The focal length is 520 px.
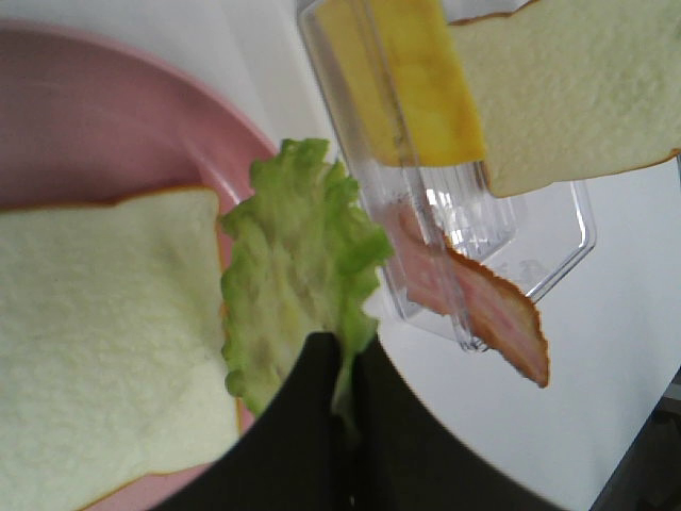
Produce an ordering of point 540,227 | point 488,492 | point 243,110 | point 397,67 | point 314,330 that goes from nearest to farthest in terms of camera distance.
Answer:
point 488,492 < point 314,330 < point 397,67 < point 243,110 < point 540,227

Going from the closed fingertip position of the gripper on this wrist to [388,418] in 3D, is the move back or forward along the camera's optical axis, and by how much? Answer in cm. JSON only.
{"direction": "back", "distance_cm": 3.9}

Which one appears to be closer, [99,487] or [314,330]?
[314,330]

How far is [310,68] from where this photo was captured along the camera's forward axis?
10.12 inches

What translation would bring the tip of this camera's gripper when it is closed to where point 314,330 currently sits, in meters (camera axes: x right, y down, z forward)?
(-0.006, -0.009, 0.002)

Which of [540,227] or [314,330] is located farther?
[540,227]

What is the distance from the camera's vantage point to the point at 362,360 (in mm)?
102

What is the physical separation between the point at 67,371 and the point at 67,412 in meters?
0.013

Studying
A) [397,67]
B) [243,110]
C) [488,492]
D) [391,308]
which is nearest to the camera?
[488,492]

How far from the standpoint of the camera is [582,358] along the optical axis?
426mm

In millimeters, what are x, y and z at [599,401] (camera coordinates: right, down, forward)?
(218, 142, 444)

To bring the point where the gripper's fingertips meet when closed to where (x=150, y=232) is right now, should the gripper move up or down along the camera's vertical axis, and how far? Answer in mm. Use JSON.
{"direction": "up", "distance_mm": 32}

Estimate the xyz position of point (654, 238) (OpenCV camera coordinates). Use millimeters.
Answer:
(305, 7, 511)

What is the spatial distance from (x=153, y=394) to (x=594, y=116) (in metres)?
0.249

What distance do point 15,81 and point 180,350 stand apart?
10.3 cm

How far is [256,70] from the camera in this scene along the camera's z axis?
23.9 centimetres

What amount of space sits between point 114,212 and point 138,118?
0.128ft

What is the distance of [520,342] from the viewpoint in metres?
0.213

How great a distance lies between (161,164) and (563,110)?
210 millimetres

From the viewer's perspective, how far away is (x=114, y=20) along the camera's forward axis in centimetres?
20.1

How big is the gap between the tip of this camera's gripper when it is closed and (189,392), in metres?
0.092

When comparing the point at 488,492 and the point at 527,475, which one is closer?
the point at 488,492

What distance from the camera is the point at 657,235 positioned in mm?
513

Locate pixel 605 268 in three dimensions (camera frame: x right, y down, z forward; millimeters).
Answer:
(227, 31, 450)

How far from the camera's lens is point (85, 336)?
0.165m

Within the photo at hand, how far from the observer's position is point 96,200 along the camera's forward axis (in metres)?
0.189

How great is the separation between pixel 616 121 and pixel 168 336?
0.791ft
